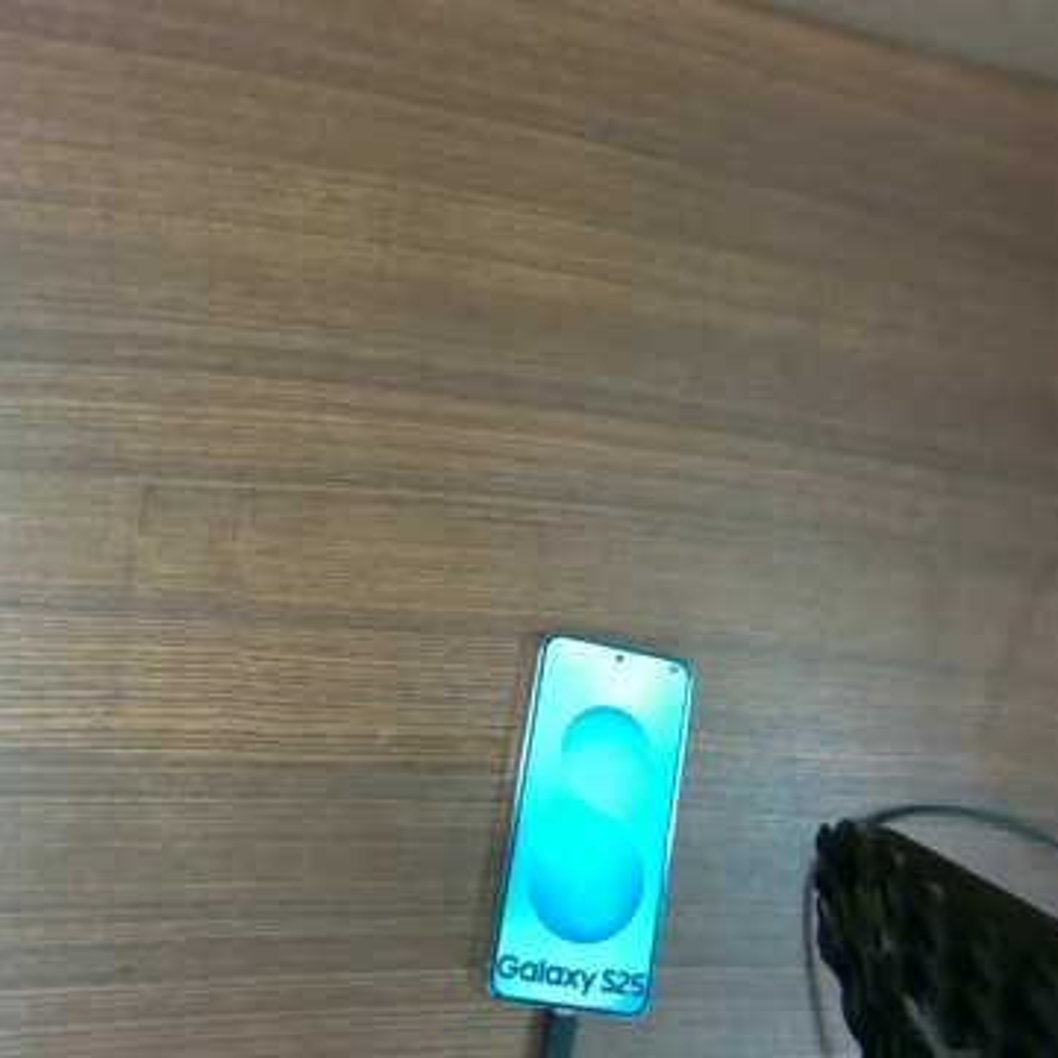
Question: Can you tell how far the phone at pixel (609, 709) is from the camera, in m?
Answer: 0.401m

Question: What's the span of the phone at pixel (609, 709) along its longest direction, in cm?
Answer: 14.4cm

